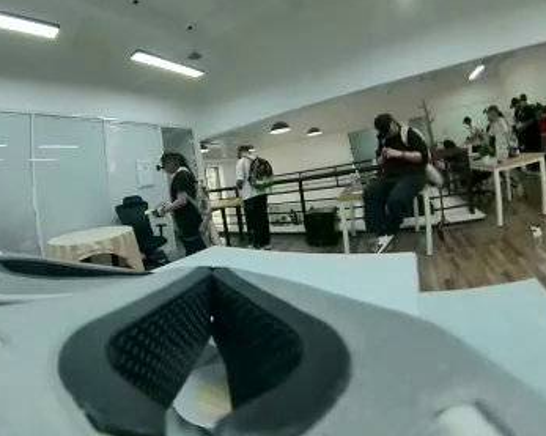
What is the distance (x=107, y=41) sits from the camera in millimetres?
2238

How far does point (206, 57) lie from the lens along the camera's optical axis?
3470mm

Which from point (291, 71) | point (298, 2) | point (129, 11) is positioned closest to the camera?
point (129, 11)

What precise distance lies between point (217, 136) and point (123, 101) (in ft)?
6.662

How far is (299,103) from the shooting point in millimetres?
3583

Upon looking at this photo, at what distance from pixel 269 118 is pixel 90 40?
10.766ft

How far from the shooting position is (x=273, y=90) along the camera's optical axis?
369.7 cm

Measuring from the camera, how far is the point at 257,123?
4050 mm

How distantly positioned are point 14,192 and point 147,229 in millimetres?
1839

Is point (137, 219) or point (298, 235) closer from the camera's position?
point (137, 219)

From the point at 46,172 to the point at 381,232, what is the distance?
3911 millimetres

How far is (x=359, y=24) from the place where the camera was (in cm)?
287.1

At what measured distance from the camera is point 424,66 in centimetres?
273.9

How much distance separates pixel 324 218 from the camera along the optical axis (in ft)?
11.211

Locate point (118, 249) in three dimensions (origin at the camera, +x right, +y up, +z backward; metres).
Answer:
(-1.631, -0.429, -2.291)

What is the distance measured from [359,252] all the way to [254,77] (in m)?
3.299

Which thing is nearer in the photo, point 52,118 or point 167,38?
point 52,118

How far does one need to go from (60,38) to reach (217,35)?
99.08 inches

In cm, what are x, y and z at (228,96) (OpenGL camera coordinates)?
(-78.3, 229.5, -406.3)

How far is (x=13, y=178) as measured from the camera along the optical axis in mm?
1743

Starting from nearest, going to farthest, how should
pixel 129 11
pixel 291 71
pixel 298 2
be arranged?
pixel 129 11, pixel 298 2, pixel 291 71

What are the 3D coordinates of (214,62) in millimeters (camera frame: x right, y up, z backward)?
(-996, 2877, -3670)

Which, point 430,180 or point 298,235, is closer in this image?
point 430,180
